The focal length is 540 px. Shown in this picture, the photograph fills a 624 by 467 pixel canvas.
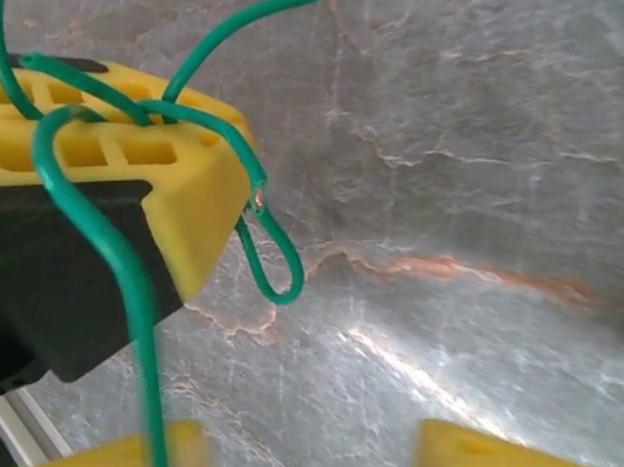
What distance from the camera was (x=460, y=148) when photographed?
0.468 ft

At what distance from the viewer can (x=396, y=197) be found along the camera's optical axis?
15.4 centimetres

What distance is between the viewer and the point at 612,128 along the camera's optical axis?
0.122m

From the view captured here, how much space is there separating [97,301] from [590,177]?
0.112m

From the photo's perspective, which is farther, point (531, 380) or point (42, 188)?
point (531, 380)

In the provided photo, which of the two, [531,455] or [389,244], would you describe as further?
[389,244]

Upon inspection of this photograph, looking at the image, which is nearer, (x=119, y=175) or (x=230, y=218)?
(x=119, y=175)

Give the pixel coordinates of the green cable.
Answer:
(139, 329)

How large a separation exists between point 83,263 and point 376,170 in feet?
0.290

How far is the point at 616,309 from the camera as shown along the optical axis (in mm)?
123

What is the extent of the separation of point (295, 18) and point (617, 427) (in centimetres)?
14.5

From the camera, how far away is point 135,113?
0.111 m

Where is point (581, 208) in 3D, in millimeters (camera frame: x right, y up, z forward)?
(63, 6, 126)

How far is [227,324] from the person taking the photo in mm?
196

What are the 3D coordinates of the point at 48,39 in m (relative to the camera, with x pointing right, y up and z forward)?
(-0.127, 0.094, 0.259)

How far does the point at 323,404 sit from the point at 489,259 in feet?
0.237

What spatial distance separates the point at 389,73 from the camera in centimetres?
15.4

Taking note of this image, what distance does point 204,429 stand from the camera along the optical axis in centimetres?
20.6
